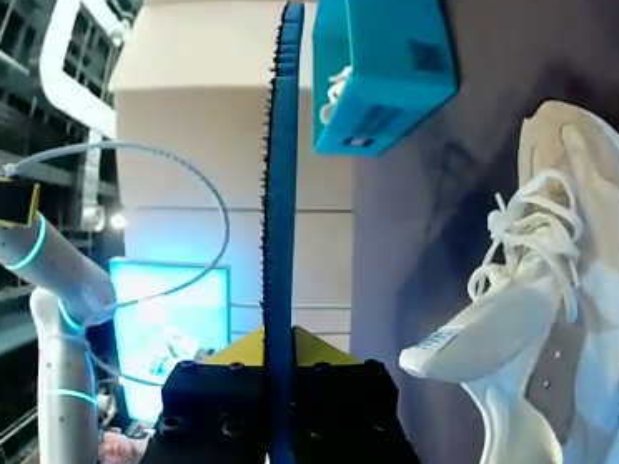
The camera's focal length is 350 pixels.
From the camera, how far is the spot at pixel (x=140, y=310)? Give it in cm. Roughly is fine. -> 164
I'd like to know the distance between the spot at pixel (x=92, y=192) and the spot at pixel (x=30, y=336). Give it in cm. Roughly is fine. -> 305
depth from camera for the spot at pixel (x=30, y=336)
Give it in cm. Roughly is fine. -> 427
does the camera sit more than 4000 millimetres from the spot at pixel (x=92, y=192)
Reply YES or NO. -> YES
